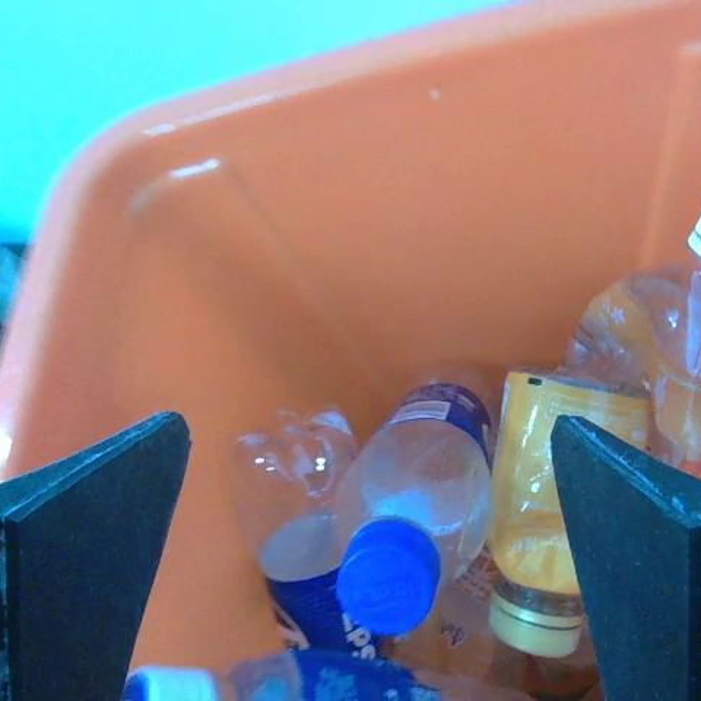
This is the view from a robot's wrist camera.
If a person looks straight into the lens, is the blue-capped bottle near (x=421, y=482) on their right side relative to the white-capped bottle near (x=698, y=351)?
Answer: Yes
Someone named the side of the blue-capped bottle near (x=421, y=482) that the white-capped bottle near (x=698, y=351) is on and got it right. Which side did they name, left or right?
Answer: Right
